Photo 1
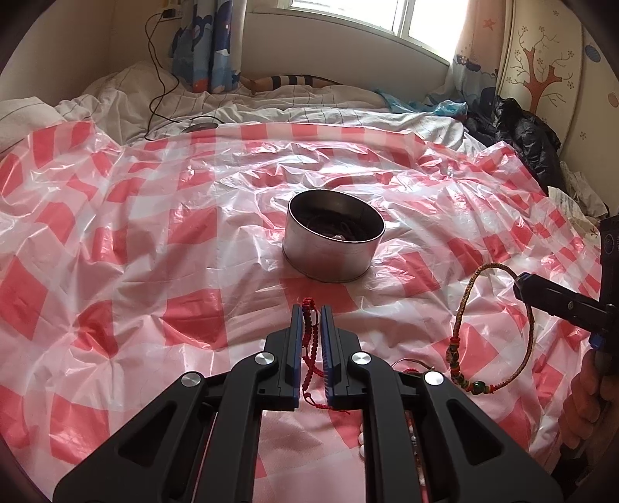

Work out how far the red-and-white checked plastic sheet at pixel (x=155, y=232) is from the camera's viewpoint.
About 21.1 centimetres from the camera.
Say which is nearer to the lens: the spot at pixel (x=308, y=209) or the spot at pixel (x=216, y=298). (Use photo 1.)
Closer: the spot at pixel (x=216, y=298)
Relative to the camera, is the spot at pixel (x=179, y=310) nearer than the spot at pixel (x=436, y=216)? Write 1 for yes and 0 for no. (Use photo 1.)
1
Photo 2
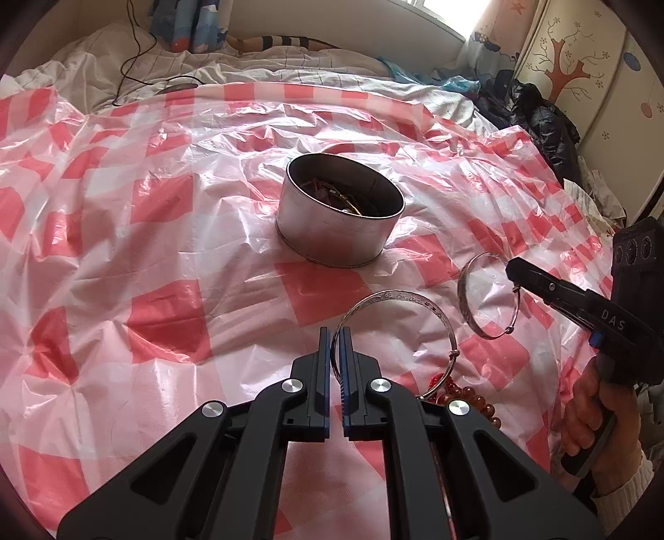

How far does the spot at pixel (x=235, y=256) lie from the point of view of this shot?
Somewhere near 16.9 centimetres.
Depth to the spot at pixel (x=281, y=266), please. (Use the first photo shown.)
The camera is 22.7 centimetres from the spot at pixel (x=281, y=266).
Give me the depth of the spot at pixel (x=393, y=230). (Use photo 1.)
29.0 centimetres from the camera.
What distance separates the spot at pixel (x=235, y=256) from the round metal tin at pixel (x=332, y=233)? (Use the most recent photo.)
6.9 centimetres
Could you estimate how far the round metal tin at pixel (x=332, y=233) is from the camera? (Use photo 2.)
17.3 centimetres, roughly.
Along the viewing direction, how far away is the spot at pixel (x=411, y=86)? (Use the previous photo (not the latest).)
It's 97.2 centimetres away.
